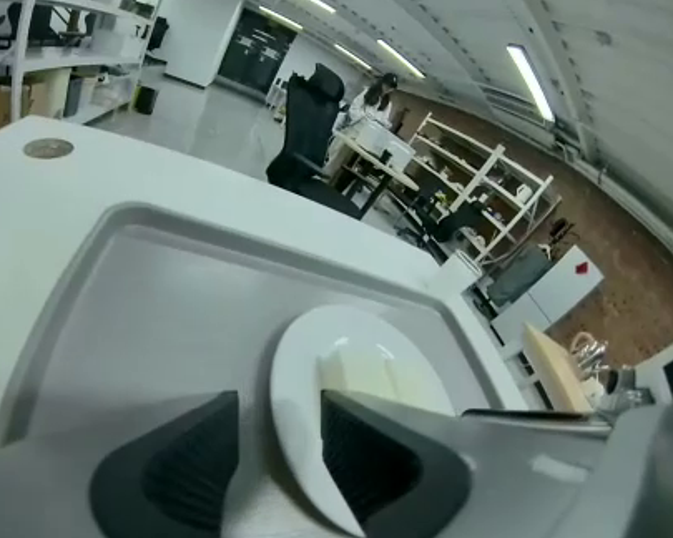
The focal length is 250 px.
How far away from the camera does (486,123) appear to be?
11.678 ft

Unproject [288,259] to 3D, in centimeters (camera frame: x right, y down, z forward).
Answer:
(-3.6, -0.7, 18.5)

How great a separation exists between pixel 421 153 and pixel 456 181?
937mm

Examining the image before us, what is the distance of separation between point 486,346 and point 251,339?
0.379m

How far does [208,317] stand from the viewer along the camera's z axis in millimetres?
116

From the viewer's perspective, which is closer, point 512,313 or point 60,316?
point 60,316

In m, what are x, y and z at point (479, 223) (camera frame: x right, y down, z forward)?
(2.012, -0.631, 3.389)

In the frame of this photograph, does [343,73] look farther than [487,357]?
Yes

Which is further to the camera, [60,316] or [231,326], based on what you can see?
[231,326]

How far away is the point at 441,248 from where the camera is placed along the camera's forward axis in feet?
11.665

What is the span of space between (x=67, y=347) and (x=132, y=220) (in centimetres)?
9.0

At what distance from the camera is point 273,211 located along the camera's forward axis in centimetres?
27.7

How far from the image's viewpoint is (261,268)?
166 millimetres

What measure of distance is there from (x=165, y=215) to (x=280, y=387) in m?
0.126

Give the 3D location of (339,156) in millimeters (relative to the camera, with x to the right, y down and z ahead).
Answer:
(57, -1090, 2350)

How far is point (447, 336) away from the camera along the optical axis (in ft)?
0.873

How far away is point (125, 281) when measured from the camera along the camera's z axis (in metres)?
0.097

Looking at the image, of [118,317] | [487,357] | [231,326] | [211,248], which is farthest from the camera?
[487,357]

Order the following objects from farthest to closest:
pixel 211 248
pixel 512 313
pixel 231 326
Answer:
pixel 512 313, pixel 211 248, pixel 231 326

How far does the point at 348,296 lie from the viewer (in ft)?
0.671

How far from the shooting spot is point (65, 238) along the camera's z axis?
0.325 ft

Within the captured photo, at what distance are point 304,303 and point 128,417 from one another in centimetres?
12.2

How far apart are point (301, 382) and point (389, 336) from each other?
0.074m
